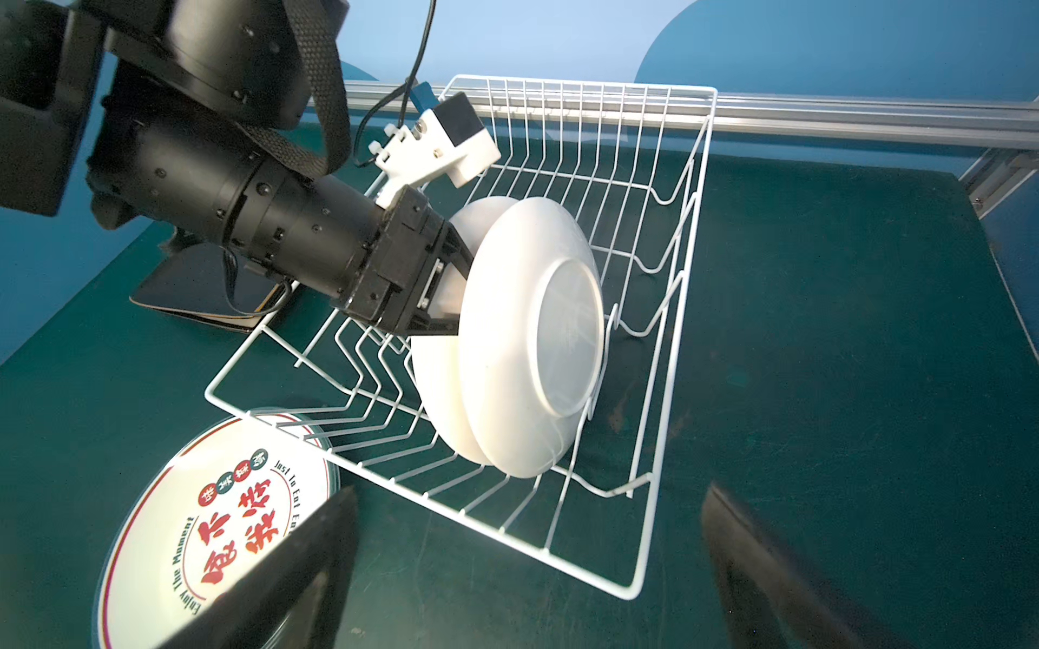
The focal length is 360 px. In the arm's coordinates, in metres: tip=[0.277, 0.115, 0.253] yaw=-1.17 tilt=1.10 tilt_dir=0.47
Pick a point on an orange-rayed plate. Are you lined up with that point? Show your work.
Orange-rayed plate: at (534, 348)
Where the gripper would land if it went straight down: (561, 552)
Offset right in the picture ≈ -0.003 m
Offset up in the picture ≈ 0.100 m
Picture right, in the arm's axes = (cos(yaw), sin(yaw)) = (cos(-1.17), sin(-1.17)) = (0.390, -0.921)
Picture up, in the arm's axes = (-sin(yaw), cos(yaw)) = (0.921, 0.390)
Move = offset right × picture right + offset up × picture up = -0.003 × (0.390, -0.921) + 0.100 × (0.921, 0.390) = (0.091, 0.042) m
Target = tip + move = (0.277, 0.115) + (0.091, 0.042) = (0.368, 0.157) m
Distance to move = √(0.091² + 0.042²) = 0.100 m
Lined up (within 0.02 m)? 0.100 ≥ 0.02, so no
